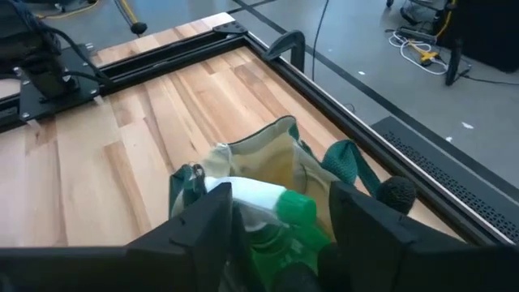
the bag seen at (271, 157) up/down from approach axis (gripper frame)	down: 23 mm
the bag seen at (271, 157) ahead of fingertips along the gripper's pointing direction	91 mm
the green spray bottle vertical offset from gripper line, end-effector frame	down: 10 mm
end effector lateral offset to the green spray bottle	right: 2 mm
